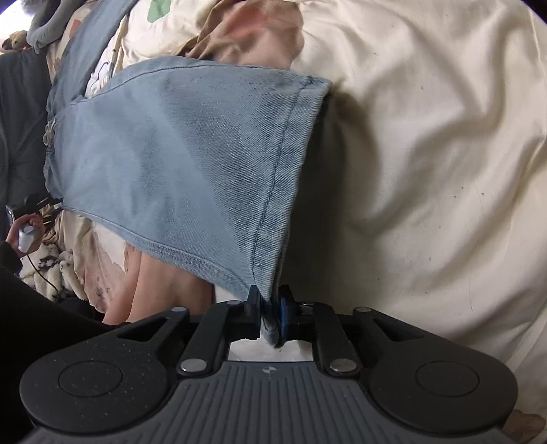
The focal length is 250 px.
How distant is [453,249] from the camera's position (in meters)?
0.116

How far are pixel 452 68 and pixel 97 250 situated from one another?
57.5 cm

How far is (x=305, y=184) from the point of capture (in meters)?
0.164

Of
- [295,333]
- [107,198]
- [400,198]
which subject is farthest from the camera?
[107,198]

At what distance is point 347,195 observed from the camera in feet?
0.487

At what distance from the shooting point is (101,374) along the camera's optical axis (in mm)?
44

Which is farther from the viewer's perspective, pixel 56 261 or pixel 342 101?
pixel 56 261

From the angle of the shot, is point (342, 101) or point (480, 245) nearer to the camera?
point (480, 245)

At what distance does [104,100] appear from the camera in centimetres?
28.0

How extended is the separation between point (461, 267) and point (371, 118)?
0.101m

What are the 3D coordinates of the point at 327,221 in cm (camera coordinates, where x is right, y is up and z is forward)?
(3.5, 0.7, 15.9)

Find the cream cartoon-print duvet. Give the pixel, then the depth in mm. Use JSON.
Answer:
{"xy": [427, 153], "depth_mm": 116}

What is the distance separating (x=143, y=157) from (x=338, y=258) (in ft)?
0.758

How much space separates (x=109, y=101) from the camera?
0.273m

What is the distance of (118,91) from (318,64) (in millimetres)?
268

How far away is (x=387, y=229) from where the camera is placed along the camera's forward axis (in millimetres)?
138

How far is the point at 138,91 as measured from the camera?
0.717ft

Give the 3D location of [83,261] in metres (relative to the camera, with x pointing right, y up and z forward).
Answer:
(-0.416, -0.063, 0.442)
